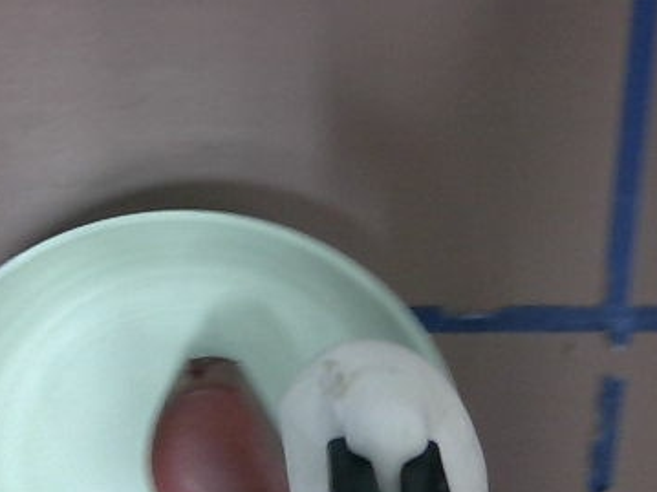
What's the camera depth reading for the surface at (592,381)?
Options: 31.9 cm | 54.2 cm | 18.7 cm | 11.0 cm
31.9 cm
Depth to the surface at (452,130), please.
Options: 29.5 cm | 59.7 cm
29.5 cm
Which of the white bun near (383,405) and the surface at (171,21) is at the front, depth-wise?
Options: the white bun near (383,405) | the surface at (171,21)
the white bun near (383,405)
